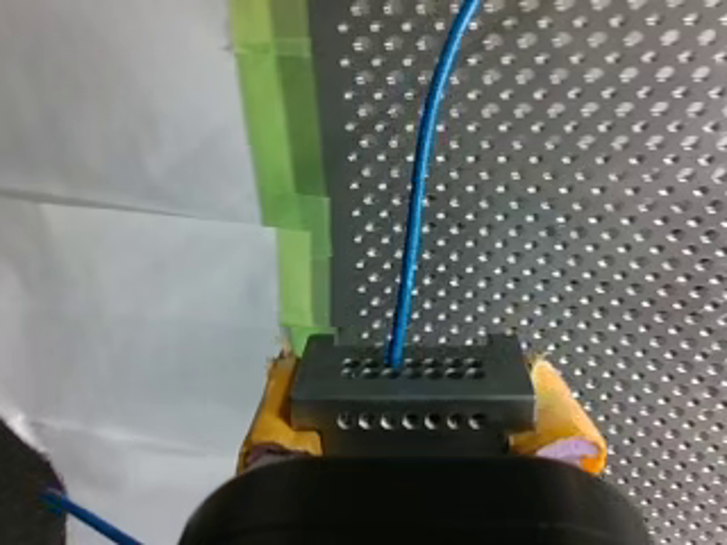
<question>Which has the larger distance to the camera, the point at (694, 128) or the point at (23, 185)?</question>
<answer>point at (23, 185)</answer>
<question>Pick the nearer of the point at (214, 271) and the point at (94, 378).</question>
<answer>point at (214, 271)</answer>
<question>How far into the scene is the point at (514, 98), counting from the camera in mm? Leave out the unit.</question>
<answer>419</answer>
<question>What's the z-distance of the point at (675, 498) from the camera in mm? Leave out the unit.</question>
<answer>525</answer>
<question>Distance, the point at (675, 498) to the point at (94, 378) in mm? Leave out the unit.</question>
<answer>508</answer>
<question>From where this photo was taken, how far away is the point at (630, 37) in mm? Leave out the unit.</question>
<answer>389</answer>
